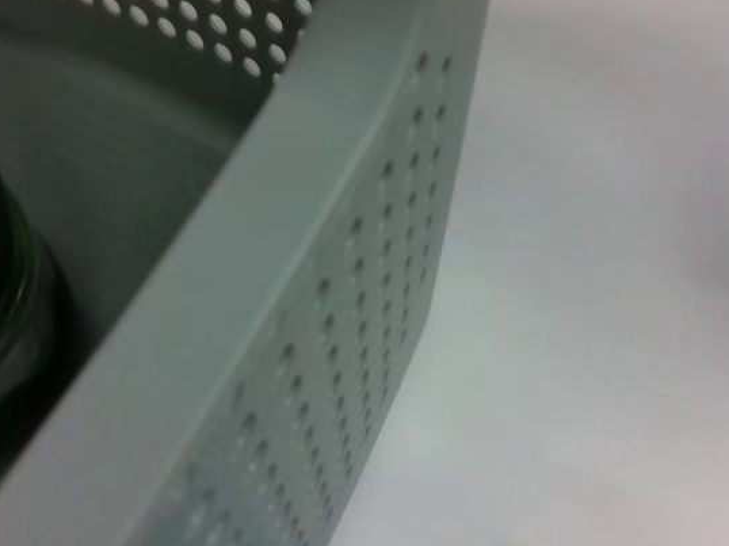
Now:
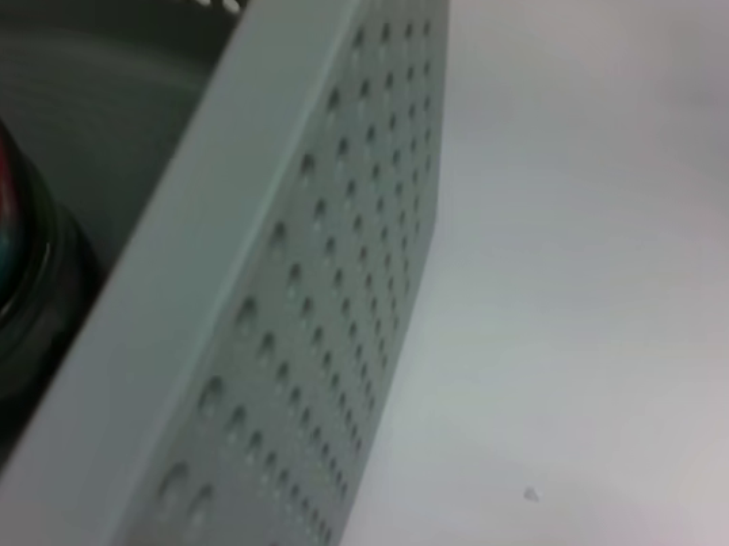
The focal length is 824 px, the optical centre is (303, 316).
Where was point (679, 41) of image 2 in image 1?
[703, 170]
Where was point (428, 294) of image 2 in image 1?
[409, 393]
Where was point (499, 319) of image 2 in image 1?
[477, 431]
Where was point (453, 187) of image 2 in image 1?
[451, 284]
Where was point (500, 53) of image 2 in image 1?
[520, 153]
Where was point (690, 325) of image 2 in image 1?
[672, 471]
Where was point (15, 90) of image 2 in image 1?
[23, 110]
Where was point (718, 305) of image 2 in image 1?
[704, 455]
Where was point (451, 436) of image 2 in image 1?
out of view
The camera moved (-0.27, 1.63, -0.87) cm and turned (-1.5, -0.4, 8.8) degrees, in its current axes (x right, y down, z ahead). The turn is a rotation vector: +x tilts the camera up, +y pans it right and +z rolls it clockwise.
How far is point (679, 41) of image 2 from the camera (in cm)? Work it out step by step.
In image 1: (703, 170)
Lens distortion: small
Without the rotation = (703, 170) rotated by (1.5, 0.4, -8.8) degrees = (684, 87)
Shift in y = 87 - 41 = 46 px
Pixels from centre = 87 - 316 = -229 px
Depth = (focal length * move down - pixels from centre * move ahead) / shift = (824 * 1.63 - (-229) * (-0.87)) / 46 = (1343.12 - 199.23) / 46 = 1143.89 / 46 = 24.9 cm
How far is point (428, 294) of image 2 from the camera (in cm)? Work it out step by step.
In image 1: (409, 393)
Lens distortion: small
Without the rotation = (409, 393) rotated by (1.5, 0.4, -8.8) degrees = (424, 354)
Shift in y = 354 - 294 = 60 px
Pixels from centre = 354 - 316 = 38 px
Depth = (focal length * move down - pixels from centre * move ahead) / shift = (824 * 1.63 - 38 * (-0.87)) / 60 = (1343.12 - (-33.06)) / 60 = 1376.18 / 60 = 22.9 cm
